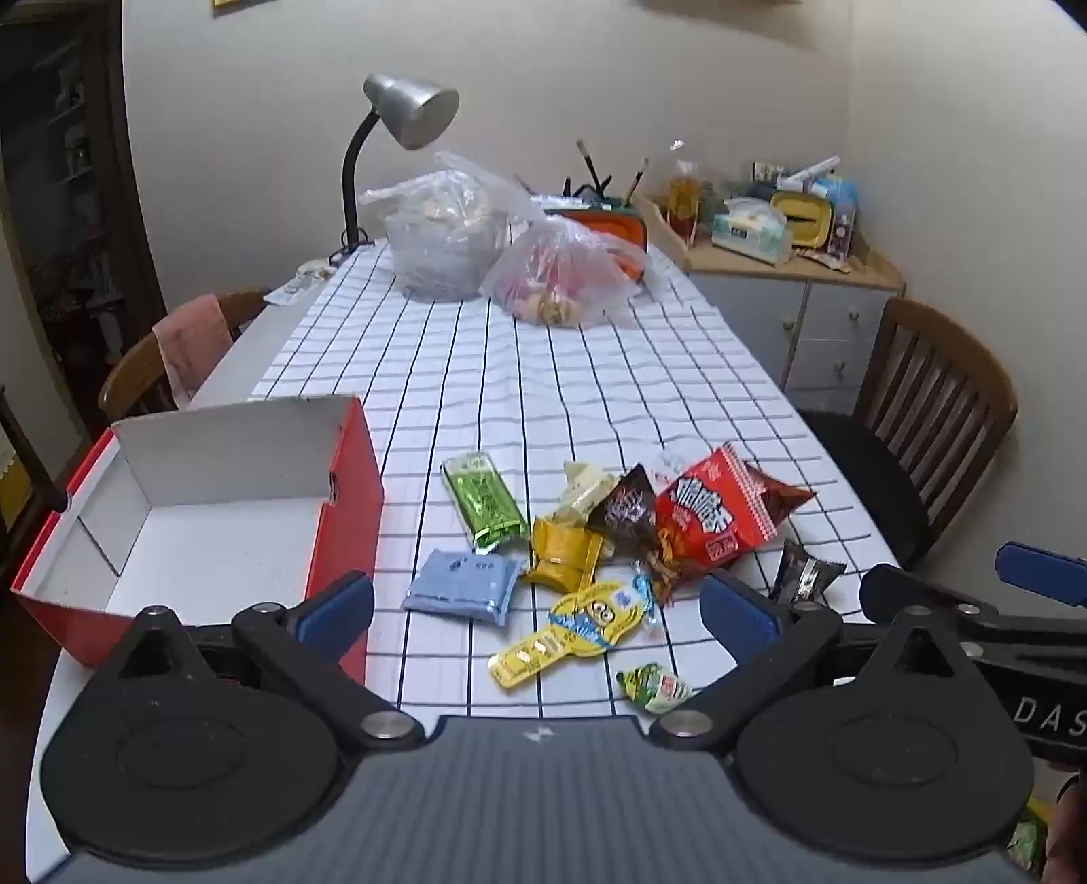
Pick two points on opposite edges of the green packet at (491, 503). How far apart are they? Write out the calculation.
Actual size: about 4.7 cm
Opposite edges: (462, 516), (511, 495)
Size in the image = sqrt((511 - 462)^2 + (516 - 495)^2) = 53 px
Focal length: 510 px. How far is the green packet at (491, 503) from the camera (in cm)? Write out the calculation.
Distance = focal length * actual size / size in the image = 510 * 4.7 / 53 = 45.2 cm
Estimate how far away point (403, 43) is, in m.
0.818
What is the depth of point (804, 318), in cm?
98.5
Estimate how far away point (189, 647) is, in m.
0.068
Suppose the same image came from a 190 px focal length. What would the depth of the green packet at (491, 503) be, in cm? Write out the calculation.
Distance = focal length * actual size / size in the image = 190 * 4.7 / 53 = 16.8 cm
